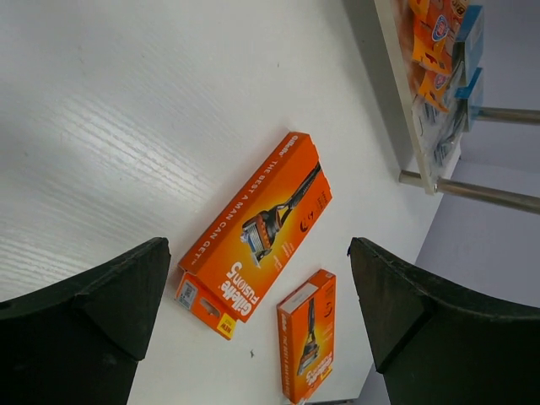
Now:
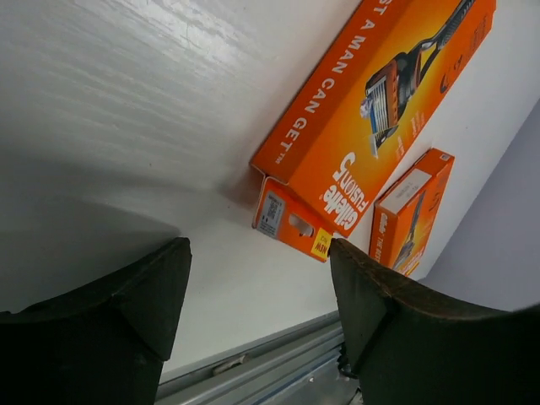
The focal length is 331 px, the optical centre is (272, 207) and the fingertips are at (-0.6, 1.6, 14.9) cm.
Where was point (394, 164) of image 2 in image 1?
[275, 273]
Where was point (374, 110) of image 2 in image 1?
[250, 239]
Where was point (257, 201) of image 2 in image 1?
[178, 285]
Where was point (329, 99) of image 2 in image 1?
[222, 232]
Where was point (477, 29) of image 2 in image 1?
[319, 198]
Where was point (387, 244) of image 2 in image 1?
[289, 340]
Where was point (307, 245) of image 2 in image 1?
[214, 323]
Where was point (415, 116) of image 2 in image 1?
[284, 244]
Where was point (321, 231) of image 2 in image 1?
[225, 315]
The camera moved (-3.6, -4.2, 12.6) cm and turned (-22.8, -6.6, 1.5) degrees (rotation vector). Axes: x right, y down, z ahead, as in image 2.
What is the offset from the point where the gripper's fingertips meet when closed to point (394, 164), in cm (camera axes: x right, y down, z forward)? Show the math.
In image 1: (275, 273)
Lens distortion: small
Without the rotation = (275, 273) rotated by (22.8, 6.6, -1.5) degrees = (314, 139)
Shift in x = 314 − 394 = -80 px
Pixels from centre = 314 − 272 = 42 px
Depth = (focal length × move right − pixels from centre × move ahead) ÷ shift = (331 × (-3.6) − 42 × 12.6) ÷ (-80) = (-1191.6 − 529.2) ÷ (-80) = -1720.8 ÷ (-80) = 21.5 cm
Right of the camera = (x − centre x) × depth ÷ focal length = (394 − 272) × 21.5 ÷ 331 = 7.9 cm
Down from the camera = (y − centre y) × depth ÷ focal length = (164 − 207) × 21.5 ÷ 331 = -2.8 cm
From the fingertips = (right, down, depth) − fingertips = (7.9, -2.8, 21.5) − (-0.6, 1.6, 14.9) = (8.5, -4.4, 6.6) cm
Between the fingers? no
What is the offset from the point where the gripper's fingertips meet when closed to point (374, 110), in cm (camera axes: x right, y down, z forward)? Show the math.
In image 1: (250, 239)
Lens distortion: small
Without the rotation = (250, 239) rotated by (22.8, 6.6, -1.5) degrees = (288, 104)
Shift in x = 288 − 374 = -86 px
Pixels from centre = 288 − 272 = 16 px
Depth = (focal length × move right − pixels from centre × move ahead) ÷ shift = (331 × (-3.6) − 16 × 12.6) ÷ (-86) = (-1191.6 − 201.6) ÷ (-86) = -1393.2 ÷ (-86) = 16.2 cm
Right of the camera = (x − centre x) × depth ÷ focal length = (374 − 272) × 16.2 ÷ 331 = 5.0 cm
Down from the camera = (y − centre y) × depth ÷ focal length = (110 − 207) × 16.2 ÷ 331 = -4.7 cm
From the fingertips = (right, down, depth) − fingertips = (5.0, -4.7, 16.2) − (-0.6, 1.6, 14.9) = (5.6, -6.3, 1.3) cm
Between the fingers? no
